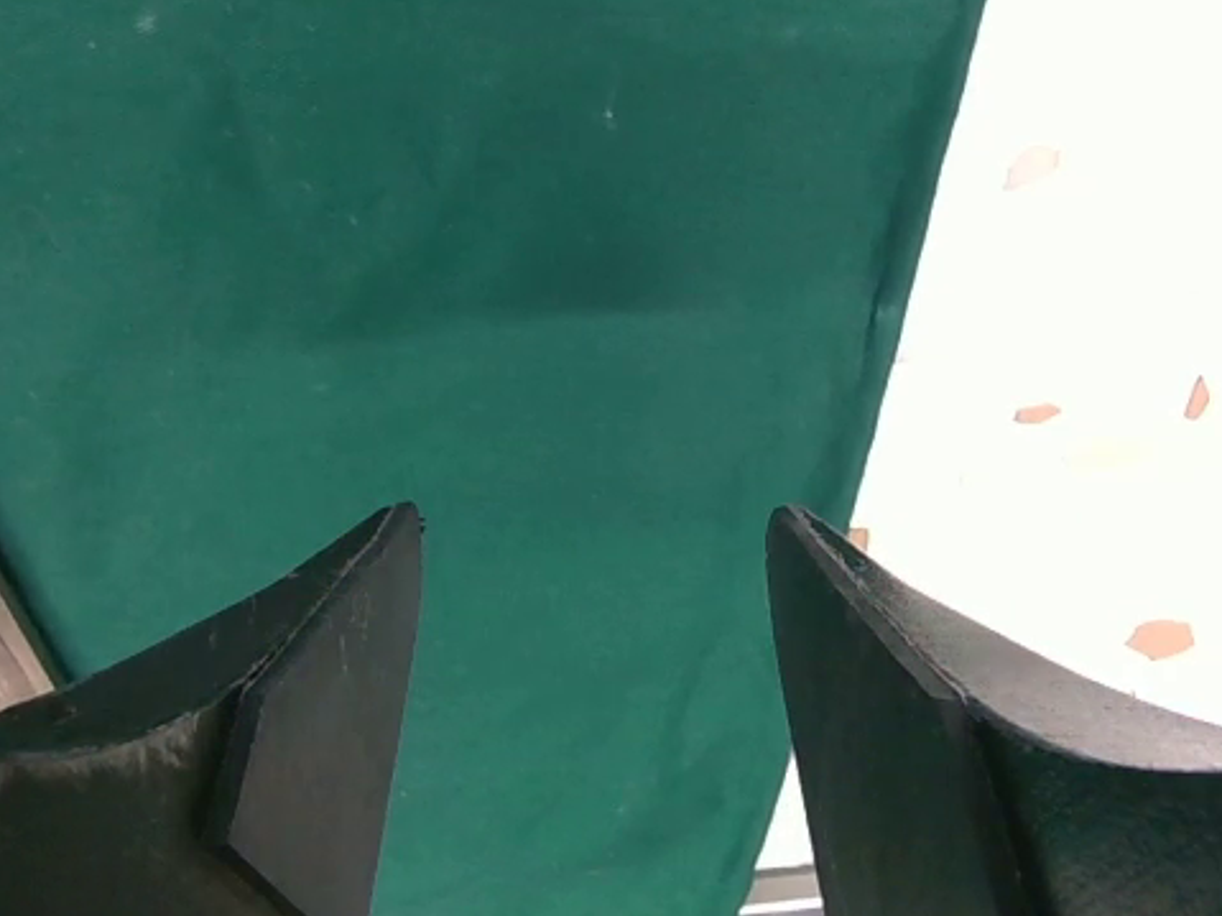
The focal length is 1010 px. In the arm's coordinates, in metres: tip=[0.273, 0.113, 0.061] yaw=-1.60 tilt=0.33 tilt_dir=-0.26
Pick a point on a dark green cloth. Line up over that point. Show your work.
Dark green cloth: at (279, 159)
Going straight down, the gripper lands at: (574, 363)
Gap right in the image ≈ -0.048 m
Gap up in the image ≈ 0.043 m
Image right, in the arm's axes = (cos(yaw), sin(yaw)) = (cos(-1.60), sin(-1.60)) = (-0.029, -1.000)
Image up, in the arm's axes = (-sin(yaw), cos(yaw)) = (1.000, -0.029)
Move = gap right × image right + gap up × image up = -0.048 × (-0.029, -1.000) + 0.043 × (1.000, -0.029) = (0.044, 0.047) m
New position = tip + move = (0.273, 0.113) + (0.044, 0.047) = (0.317, 0.160) m
Distance to move = √(0.044² + 0.047²) = 0.064 m
Lined up to begin with (within 0.02 m)? 0.064 ≥ 0.02, so no
